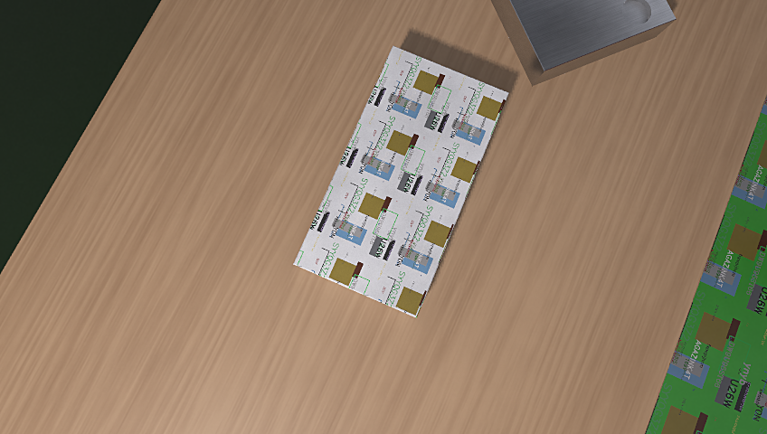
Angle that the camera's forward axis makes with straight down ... 8 degrees
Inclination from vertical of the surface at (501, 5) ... 0 degrees
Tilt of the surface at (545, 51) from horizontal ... 0 degrees
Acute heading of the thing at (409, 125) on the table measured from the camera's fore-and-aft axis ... 19 degrees
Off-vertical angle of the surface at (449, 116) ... 90 degrees
